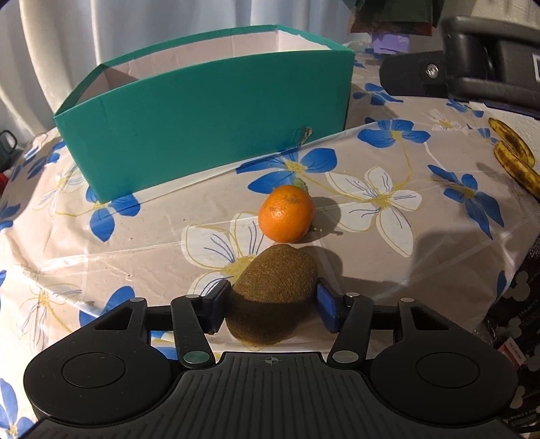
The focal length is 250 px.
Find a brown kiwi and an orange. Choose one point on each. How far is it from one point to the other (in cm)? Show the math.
Brown kiwi: at (270, 299), depth ≈ 12.0 cm
Orange: at (287, 212), depth ≈ 16.5 cm
Offset across the image ≈ 4.6 cm
Depth offset = 16.5 - 12.0 = 4.5 cm
Straight-line distance = √(offset across the image² + depth offset²) = √(4.6² + 4.5²) = 6.4 cm
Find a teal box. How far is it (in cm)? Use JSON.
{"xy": [160, 113], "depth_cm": 18.0}
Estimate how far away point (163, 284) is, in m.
0.171
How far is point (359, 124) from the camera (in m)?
0.298
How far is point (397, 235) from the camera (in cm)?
19.2
